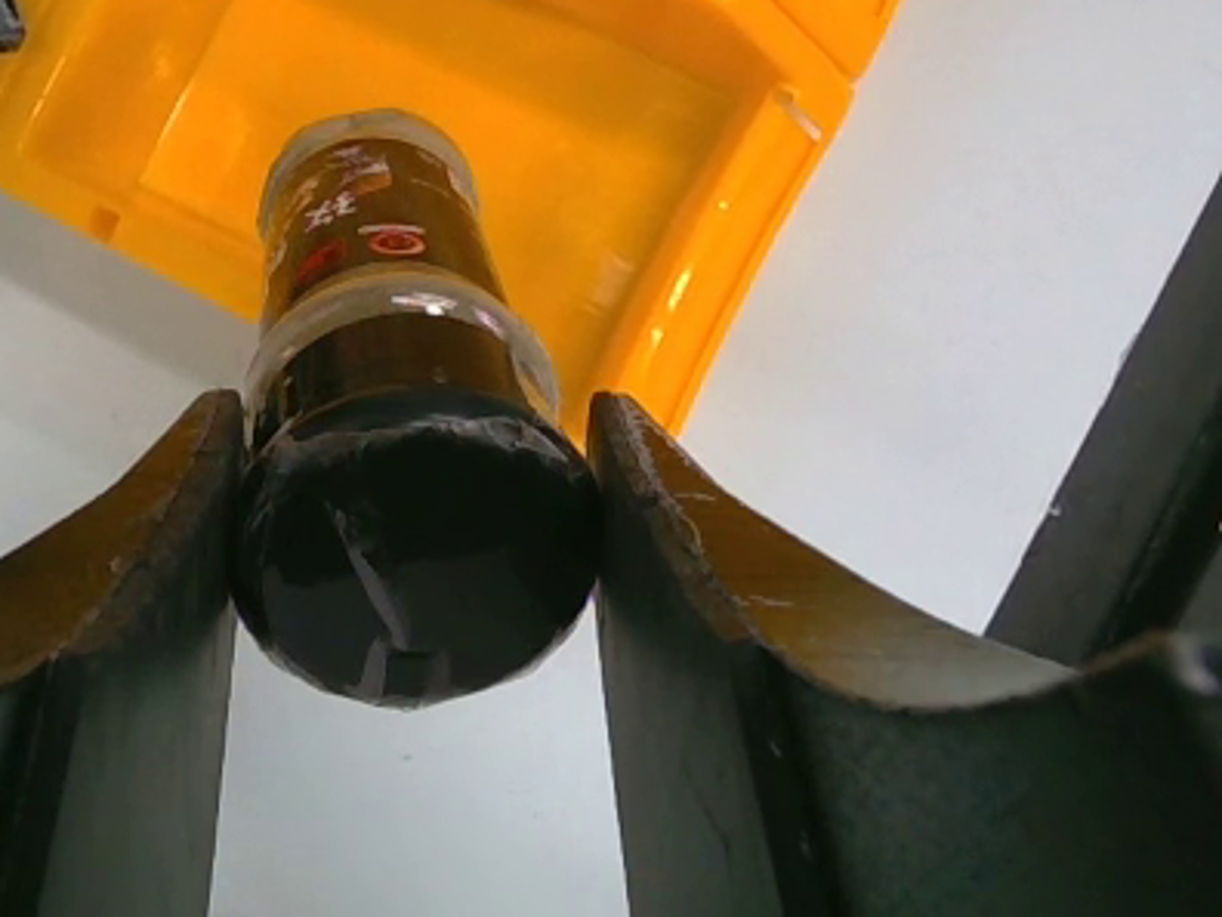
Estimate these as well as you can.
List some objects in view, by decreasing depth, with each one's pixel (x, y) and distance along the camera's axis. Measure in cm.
1. clear plastic jar: [368, 214], 17.3 cm
2. bottle with dark red cap: [421, 526], 11.9 cm

